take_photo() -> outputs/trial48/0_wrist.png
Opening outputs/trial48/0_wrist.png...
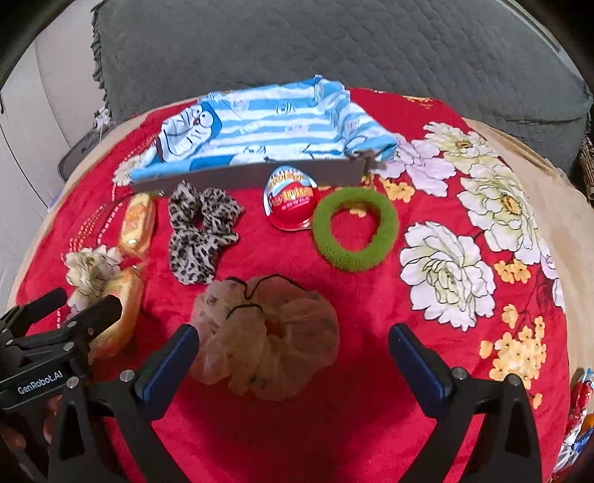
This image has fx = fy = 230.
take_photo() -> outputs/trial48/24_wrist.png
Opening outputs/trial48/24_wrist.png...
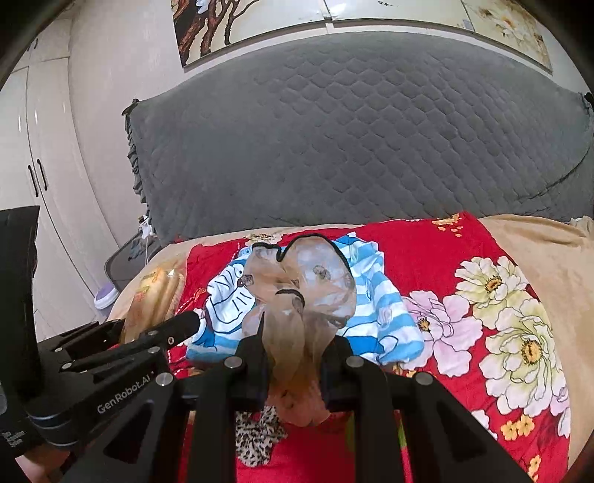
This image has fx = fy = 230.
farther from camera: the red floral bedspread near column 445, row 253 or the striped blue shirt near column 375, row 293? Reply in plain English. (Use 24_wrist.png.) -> The red floral bedspread is the more distant one.
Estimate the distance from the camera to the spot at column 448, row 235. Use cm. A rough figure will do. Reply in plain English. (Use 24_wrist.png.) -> Around 42 centimeters.
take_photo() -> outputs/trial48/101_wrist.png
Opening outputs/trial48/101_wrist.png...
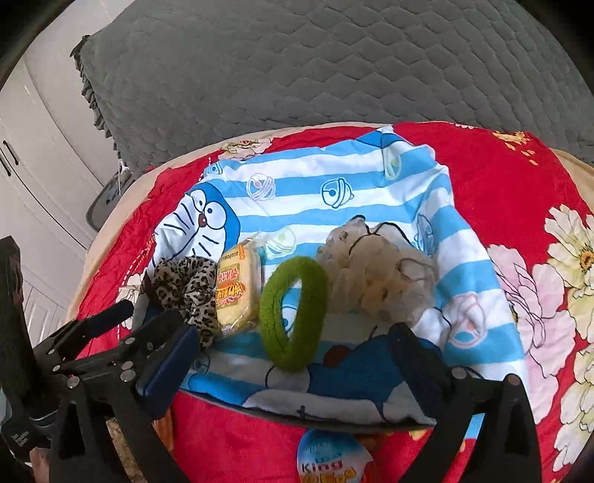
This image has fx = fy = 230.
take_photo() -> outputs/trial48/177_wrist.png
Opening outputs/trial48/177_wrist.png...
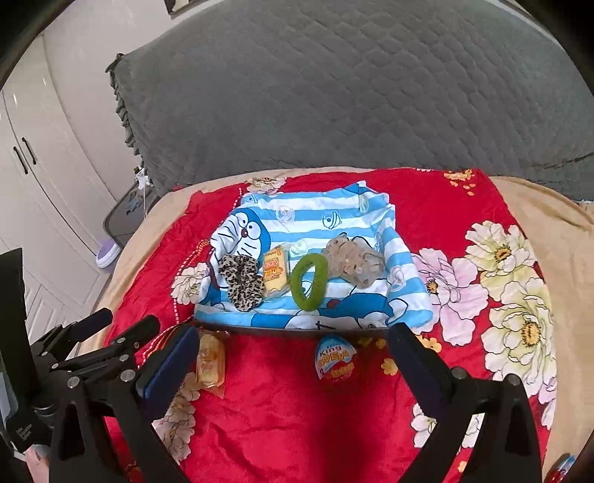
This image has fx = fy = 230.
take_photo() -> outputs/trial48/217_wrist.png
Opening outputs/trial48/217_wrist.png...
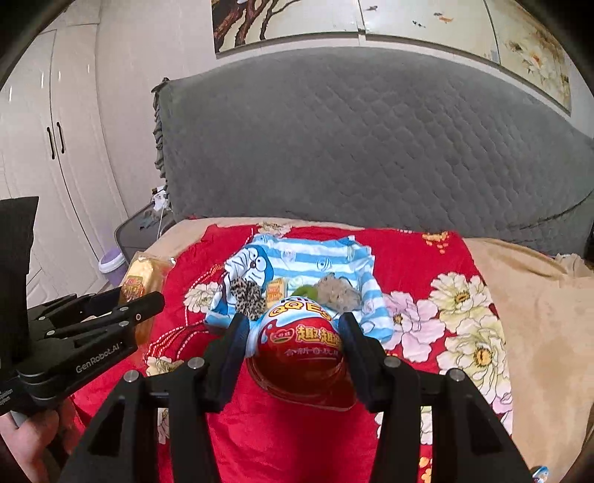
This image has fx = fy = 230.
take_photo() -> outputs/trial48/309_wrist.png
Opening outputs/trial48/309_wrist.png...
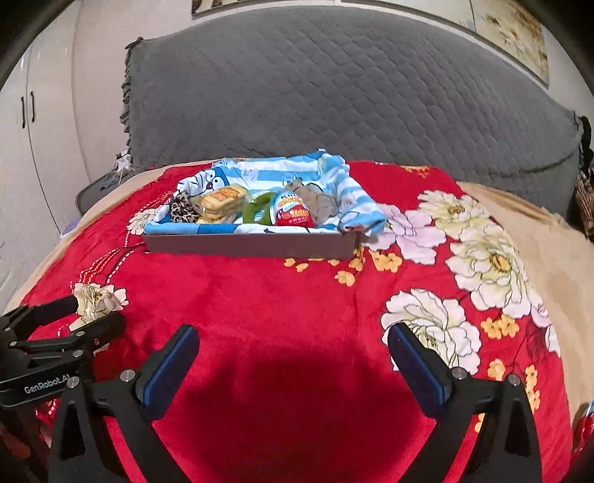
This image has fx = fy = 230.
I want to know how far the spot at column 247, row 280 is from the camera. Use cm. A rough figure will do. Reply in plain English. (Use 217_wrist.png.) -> The depth is 48 centimeters.
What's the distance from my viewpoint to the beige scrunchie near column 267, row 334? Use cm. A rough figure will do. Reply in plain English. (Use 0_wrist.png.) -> It's roughly 13 centimeters from the lens.
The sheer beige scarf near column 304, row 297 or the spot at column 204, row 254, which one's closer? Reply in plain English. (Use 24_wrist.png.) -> The sheer beige scarf near column 304, row 297 is nearer.
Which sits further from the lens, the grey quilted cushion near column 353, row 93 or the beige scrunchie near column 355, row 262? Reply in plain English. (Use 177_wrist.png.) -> The grey quilted cushion is the farther one.
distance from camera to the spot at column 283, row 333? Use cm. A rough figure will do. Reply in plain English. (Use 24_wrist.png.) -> It's about 9 centimeters away.
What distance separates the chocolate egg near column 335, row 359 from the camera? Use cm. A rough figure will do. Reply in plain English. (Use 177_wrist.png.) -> 24 centimeters, roughly.
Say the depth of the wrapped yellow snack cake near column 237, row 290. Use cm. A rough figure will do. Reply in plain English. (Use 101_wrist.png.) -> It's 18 centimeters away.
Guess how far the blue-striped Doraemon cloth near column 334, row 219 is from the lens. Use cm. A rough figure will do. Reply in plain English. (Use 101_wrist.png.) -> 23 centimeters.
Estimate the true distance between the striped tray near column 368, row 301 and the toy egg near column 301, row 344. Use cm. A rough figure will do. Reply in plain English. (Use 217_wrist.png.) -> That's roughly 32 centimeters.
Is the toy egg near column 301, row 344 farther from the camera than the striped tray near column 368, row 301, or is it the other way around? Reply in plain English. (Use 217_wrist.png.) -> the striped tray
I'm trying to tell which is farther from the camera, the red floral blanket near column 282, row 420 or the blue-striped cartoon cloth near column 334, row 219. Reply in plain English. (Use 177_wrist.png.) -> That would be the blue-striped cartoon cloth.
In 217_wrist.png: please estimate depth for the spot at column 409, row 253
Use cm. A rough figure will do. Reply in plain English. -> Roughly 52 centimeters from the viewpoint.
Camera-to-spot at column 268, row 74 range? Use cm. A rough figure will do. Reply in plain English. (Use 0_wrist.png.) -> The depth is 47 centimeters.
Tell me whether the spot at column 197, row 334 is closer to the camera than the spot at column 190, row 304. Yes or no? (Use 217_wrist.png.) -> Yes.
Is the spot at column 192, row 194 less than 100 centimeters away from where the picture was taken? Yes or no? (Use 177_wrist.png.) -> Yes.
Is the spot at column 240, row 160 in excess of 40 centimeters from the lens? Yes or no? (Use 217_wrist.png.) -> Yes.
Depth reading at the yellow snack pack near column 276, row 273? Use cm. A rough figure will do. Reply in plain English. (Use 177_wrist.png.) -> I'd say 35 centimeters.
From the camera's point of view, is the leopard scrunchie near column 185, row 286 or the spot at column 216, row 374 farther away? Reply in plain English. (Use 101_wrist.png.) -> The leopard scrunchie near column 185, row 286 is further.
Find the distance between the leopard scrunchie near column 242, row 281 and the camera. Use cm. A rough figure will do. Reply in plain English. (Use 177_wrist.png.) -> Maybe 36 centimeters.
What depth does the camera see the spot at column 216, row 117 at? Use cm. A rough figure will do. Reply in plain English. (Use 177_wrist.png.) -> About 53 centimeters.
